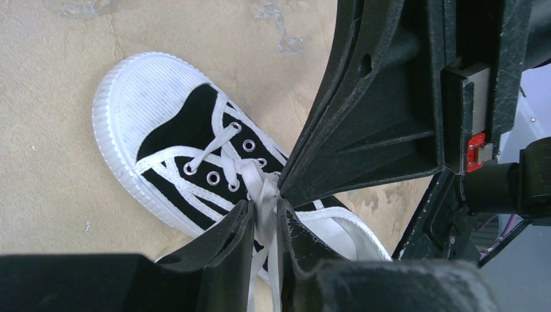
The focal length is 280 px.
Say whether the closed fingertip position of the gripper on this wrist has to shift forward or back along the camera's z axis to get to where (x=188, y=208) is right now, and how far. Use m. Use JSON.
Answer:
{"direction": "forward", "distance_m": 0.027}

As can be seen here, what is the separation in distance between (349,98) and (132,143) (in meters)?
0.128

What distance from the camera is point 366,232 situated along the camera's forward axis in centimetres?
19.5

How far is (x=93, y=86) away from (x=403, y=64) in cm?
20.0

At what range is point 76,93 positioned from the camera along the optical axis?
19.0cm

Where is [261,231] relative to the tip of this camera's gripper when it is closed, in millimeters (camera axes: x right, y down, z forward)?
(-3, 17, 13)

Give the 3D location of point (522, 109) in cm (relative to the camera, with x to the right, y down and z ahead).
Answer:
(45.0, -9.1, 51.1)

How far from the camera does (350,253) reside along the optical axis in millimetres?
206

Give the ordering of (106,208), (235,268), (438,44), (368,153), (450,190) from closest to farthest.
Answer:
(235,268) < (438,44) < (368,153) < (106,208) < (450,190)

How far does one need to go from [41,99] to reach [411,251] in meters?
0.370

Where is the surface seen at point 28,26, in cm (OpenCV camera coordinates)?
(-16.6, -8.7, 18.2)

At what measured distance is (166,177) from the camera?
0.562 feet

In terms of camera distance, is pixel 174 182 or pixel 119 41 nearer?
pixel 174 182

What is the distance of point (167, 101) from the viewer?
17.8 cm

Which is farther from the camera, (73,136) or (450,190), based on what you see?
(450,190)

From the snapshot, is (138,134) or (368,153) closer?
(368,153)

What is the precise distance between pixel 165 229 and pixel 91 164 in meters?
0.067

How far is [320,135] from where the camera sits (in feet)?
0.422

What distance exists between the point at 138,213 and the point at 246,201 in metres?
0.104

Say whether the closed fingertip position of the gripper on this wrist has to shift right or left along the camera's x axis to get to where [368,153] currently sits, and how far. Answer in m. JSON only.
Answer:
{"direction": "right", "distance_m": 0.052}

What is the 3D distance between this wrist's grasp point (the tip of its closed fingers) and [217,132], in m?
0.065

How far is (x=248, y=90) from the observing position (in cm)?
25.4

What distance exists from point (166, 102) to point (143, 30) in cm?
8.4

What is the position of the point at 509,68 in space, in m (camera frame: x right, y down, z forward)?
(0.082, -0.032, 0.099)

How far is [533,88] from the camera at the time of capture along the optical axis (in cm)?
50.8

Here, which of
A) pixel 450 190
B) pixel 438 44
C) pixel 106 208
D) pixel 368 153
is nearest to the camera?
pixel 438 44

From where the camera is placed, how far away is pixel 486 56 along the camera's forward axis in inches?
4.03
